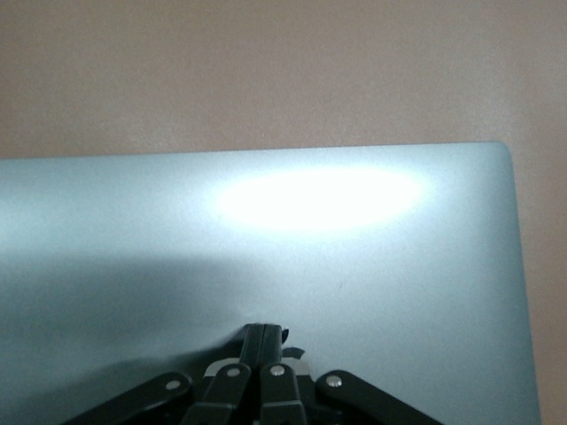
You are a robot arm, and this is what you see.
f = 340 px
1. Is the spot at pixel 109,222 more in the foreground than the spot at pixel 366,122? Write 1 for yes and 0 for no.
1
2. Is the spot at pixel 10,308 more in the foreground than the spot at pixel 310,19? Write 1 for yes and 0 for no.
1
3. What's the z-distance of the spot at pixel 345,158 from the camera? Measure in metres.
about 0.178 metres
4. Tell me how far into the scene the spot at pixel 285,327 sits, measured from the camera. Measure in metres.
about 0.164 metres
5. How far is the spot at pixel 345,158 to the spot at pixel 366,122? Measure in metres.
about 0.027 metres
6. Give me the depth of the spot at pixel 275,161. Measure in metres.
about 0.169 metres
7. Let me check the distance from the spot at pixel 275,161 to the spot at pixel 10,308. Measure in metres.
about 0.128 metres
